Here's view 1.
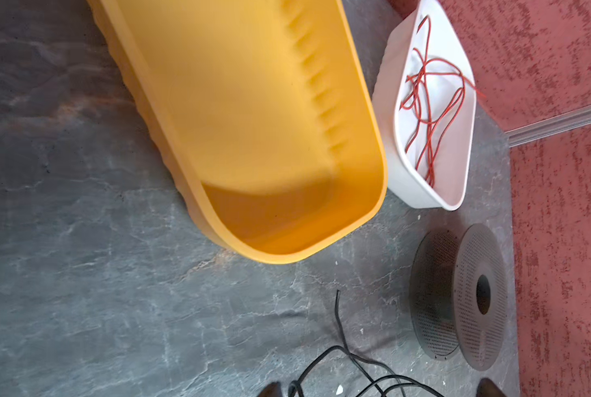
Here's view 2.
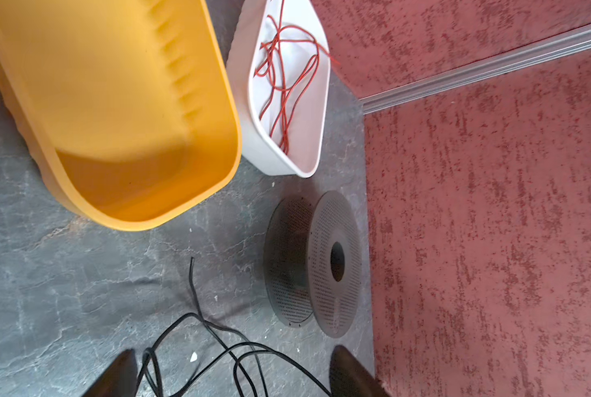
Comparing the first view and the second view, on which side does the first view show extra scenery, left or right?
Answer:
left
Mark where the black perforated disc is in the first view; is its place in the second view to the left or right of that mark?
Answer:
left
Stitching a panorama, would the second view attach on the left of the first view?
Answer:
no
